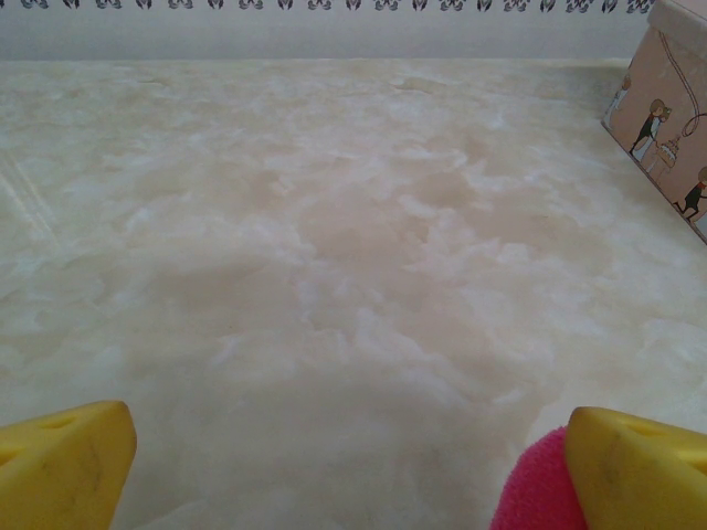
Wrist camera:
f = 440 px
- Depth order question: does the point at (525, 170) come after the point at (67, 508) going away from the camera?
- Yes
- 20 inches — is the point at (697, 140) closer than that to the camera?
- Yes
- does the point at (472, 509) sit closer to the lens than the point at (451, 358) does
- Yes
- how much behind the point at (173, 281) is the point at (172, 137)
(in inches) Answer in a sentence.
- Along the optical axis, the point at (172, 137) is offset behind the point at (173, 281) by 3.5 inches.
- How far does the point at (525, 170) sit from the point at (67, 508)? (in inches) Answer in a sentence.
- Measured point to point, the point at (67, 508) and the point at (525, 170) are 11.3 inches apart.
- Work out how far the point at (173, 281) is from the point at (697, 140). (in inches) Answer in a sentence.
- As the crow flies, the point at (173, 281) to the point at (697, 140) is 11.6 inches.
